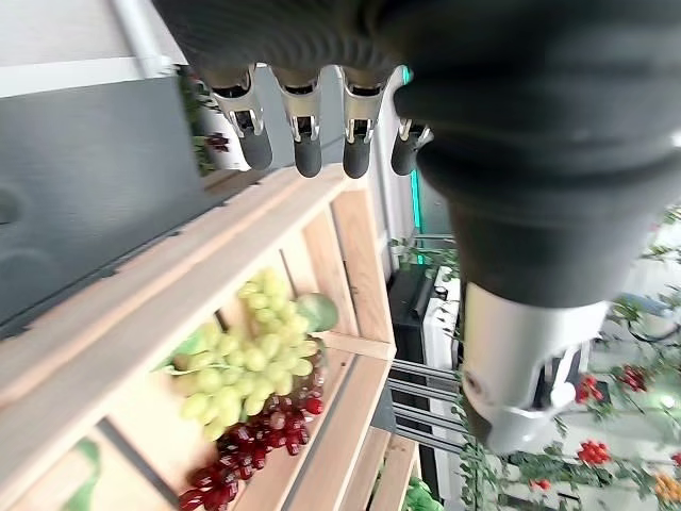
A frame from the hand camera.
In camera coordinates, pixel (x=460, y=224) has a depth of 66 millimeters.
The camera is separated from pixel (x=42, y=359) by 202 millimeters.
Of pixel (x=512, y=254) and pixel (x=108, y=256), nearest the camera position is pixel (x=512, y=254).
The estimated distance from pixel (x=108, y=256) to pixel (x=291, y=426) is 300 millimeters.
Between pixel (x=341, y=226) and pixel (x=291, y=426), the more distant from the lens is pixel (x=341, y=226).
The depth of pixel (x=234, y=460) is 407 millimeters.
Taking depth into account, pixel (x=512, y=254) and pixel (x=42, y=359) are 264 millimeters apart.
